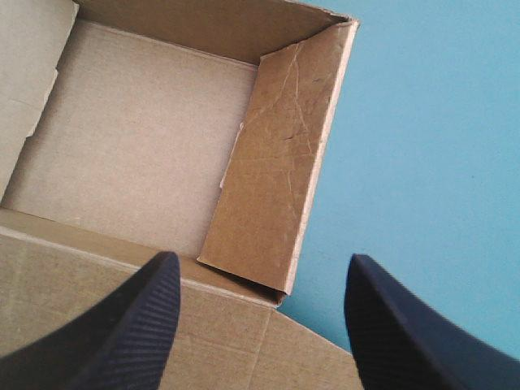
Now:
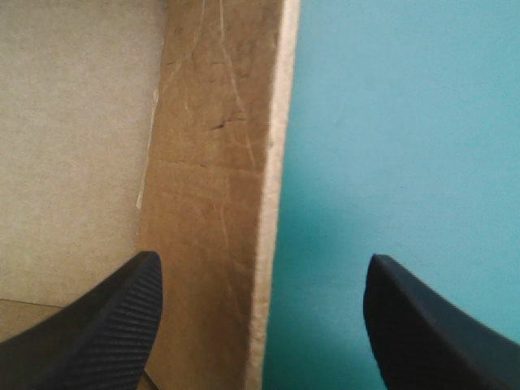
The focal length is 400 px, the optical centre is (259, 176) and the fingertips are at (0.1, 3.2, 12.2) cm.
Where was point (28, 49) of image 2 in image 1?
[163, 89]
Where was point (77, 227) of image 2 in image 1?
[172, 198]
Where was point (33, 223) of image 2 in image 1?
[144, 192]
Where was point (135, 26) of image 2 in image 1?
[229, 87]
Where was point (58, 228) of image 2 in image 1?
[160, 197]
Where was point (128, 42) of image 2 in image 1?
[224, 95]
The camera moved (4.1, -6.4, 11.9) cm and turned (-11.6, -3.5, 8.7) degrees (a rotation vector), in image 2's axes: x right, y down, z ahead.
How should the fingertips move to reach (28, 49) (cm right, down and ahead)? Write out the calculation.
In image 1: (163, 89)
Lens distortion: small
Corrected for the turn = (163, 89) rotated by (11.6, 3.5, -8.7) degrees = (164, 16)
Disparity in x = 164 - 28 = 136 px
Pixels from centre = 164 - 259 = -95 px
Depth = (focal length · move right - pixels from centre · move ahead) / disparity = (400 · 4.1 - (-95) · 11.9) / 136 = (1640 - (-1130.5)) / 136 = 2770.5 / 136 = 20.4 cm
Right of the camera ≈ -11.6 cm
Down from the camera ≈ -6.4 cm
Offset = (right, down, depth) - fingertips = (-11.6, -6.4, 20.4) - (0.1, 3.2, 12.2) = (-11.7, -9.6, 8.2) cm
Would closing now pinch that exact spot? no
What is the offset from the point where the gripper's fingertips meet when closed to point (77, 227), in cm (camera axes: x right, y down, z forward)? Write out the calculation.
In image 1: (172, 198)
Lens distortion: small
Corrected for the turn = (172, 198) rotated by (11.6, 3.5, -8.7) degrees = (195, 128)
Disparity in x = 195 - 77 = 118 px
Pixels from centre = 195 - 259 = -64 px
Depth = (focal length · move right - pixels from centre · move ahead) / disparity = (400 · 4.1 - (-64) · 11.9) / 118 = (1640 - (-761.6)) / 118 = 2401.6 / 118 = 20.4 cm
Right of the camera = (x - centre x) · depth / focal length = (77 - 259) · 20.4 / 400 = -9.3 cm
Down from the camera = (y - centre y) · depth / focal length = (227 - 176) · 20.4 / 400 = 2.6 cm
Offset = (right, down, depth) - fingertips = (-9.3, 2.6, 20.4) - (0.1, 3.2, 12.2) = (-9.4, -0.6, 8.2) cm
Would closing now pinch that exact spot? no
